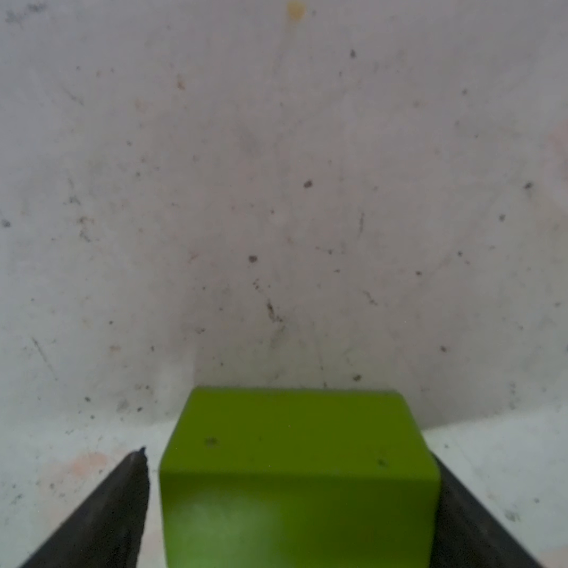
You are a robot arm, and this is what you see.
### Under 4 cm from my fingertips to the lime-green block? Answer yes or no.
Yes

